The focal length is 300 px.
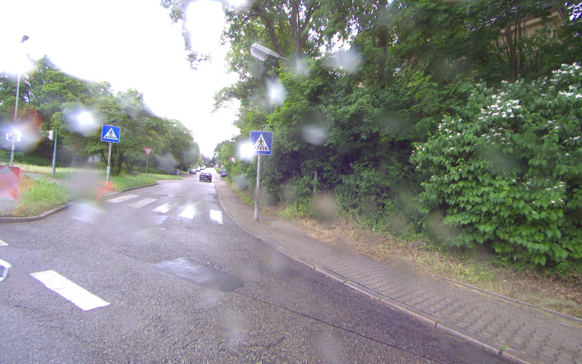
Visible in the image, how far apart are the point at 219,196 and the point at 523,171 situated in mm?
17952

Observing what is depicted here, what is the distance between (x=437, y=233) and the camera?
22.2 ft

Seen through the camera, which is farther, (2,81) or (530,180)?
(2,81)

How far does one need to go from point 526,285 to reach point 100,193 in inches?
620

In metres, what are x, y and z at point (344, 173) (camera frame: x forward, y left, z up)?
(11.79, -2.04, 0.62)

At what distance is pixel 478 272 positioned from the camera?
5731mm

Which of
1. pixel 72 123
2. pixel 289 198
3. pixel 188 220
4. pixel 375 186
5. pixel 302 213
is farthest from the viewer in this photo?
pixel 72 123

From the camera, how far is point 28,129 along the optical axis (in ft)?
123

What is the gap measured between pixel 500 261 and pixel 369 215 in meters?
3.57

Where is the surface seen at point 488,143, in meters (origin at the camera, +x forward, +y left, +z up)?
(5.37, -3.52, 0.81)

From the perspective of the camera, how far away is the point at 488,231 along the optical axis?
5.43m

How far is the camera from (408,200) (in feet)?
28.2

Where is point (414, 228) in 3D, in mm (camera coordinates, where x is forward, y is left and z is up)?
(7770, -3182, -950)

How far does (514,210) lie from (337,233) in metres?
4.39

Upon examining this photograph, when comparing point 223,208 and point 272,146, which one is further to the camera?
point 223,208

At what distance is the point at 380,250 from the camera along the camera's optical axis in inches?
285

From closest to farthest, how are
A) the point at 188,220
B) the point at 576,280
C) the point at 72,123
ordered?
the point at 576,280 → the point at 188,220 → the point at 72,123

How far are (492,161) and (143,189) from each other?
19.5 metres

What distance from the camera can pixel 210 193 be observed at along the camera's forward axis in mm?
22699

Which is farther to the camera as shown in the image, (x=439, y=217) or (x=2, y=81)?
(x=2, y=81)

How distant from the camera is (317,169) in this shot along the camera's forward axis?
10.8 m

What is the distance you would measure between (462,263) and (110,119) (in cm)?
1880

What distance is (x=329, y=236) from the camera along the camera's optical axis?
8535 mm
